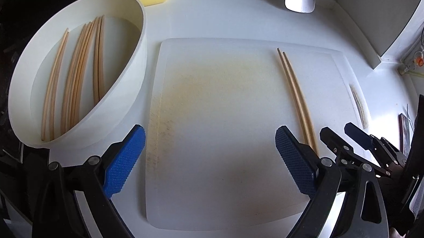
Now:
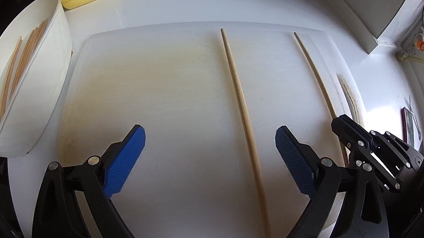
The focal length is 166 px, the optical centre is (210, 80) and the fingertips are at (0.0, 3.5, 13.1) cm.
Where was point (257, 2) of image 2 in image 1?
[290, 24]
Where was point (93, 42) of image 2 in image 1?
[172, 46]
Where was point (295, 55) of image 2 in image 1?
[320, 70]
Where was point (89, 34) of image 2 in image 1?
[161, 37]
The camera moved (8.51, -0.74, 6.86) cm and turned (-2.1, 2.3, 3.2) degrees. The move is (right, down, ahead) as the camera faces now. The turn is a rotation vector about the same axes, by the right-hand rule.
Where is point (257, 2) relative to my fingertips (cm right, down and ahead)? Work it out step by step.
In image 1: (290, 24)
Lens distortion: too large to triangulate
Depth ≈ 26.7 cm
Right of the camera ≈ 8.4 cm
Down from the camera ≈ -14.2 cm
Offset = (right, down, depth) - fingertips = (8.4, -14.2, 26.7) - (0.0, 3.5, 13.1) = (8.4, -17.7, 13.6) cm
If I closed now, would that point be between the fingertips? no
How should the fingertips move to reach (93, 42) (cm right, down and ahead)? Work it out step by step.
In image 1: (172, 46)
Lens distortion: too large to triangulate
Depth ≈ 18.2 cm
Right of the camera ≈ -16.2 cm
Down from the camera ≈ -5.2 cm
Offset = (right, down, depth) - fingertips = (-16.2, -5.2, 18.2) - (0.0, 3.5, 13.1) = (-16.2, -8.7, 5.1) cm
If I closed now, would that point be between the fingertips? no
